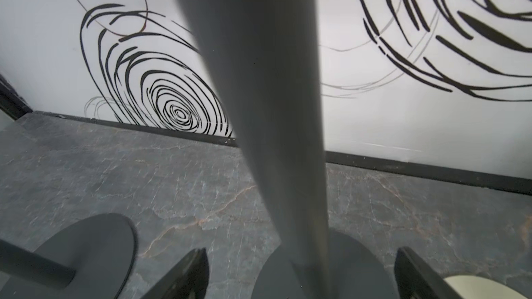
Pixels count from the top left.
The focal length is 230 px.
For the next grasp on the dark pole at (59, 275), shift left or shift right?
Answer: left
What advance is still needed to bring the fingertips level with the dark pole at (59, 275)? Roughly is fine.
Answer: about 0.09 m
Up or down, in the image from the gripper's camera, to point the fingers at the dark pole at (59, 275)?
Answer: down
